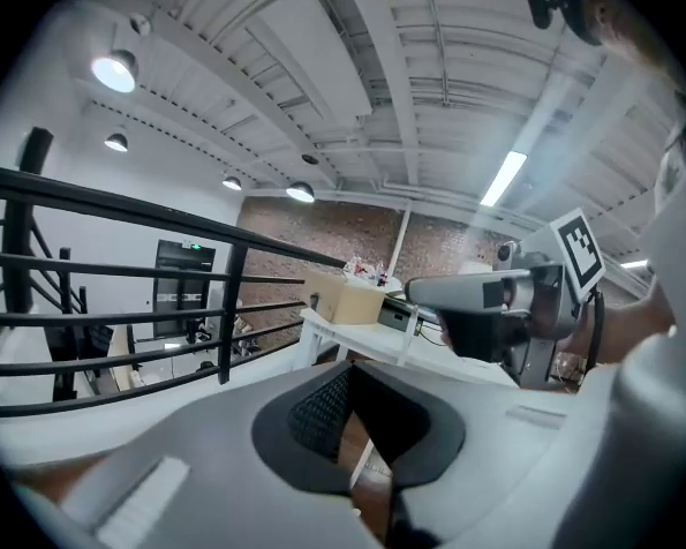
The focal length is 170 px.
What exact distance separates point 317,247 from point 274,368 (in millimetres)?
3315

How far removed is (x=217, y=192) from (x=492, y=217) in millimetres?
7281

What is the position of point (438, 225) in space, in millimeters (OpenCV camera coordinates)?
(1864, -968, 3078)

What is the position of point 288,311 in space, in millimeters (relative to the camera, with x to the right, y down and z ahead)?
(-1432, 986, 4418)

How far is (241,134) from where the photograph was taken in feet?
9.153

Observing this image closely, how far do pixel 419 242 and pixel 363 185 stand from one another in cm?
188.9

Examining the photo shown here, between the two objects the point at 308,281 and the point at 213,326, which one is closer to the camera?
the point at 308,281

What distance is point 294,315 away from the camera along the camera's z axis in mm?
4339

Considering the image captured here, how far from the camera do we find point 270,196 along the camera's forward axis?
16.813 ft

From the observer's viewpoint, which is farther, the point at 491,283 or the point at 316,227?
the point at 316,227

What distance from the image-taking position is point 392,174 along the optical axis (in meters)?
3.153

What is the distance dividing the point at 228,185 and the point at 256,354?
468.9 cm

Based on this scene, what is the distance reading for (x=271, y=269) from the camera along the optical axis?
4.760m

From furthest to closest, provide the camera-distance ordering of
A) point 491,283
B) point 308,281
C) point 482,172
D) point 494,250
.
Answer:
point 494,250
point 482,172
point 308,281
point 491,283

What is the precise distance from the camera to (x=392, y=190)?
3.148 metres

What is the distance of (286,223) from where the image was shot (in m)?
4.687

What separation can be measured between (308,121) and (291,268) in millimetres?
3277

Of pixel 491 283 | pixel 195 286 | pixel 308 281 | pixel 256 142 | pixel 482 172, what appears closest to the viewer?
pixel 491 283

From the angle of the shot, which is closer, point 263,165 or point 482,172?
point 482,172

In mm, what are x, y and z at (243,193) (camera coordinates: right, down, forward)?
(-3515, -2897, 5398)

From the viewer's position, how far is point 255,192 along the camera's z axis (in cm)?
528.2

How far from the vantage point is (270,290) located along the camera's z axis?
4741 mm

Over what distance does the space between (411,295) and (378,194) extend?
153.59 inches
